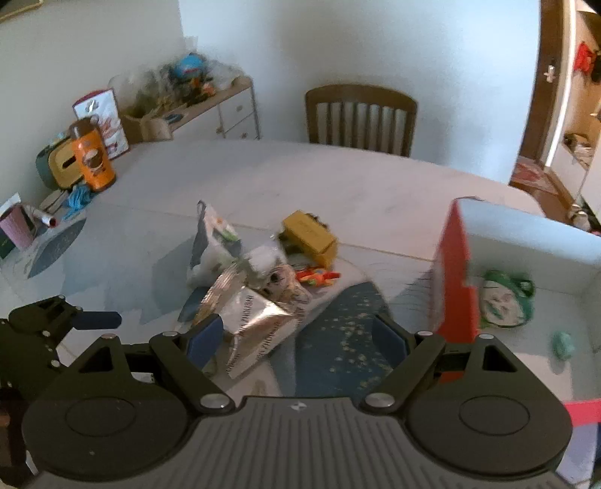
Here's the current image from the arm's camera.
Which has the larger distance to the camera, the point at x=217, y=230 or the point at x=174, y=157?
The point at x=174, y=157
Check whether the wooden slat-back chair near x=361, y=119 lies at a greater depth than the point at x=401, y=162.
Yes
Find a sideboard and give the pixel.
x=228, y=109
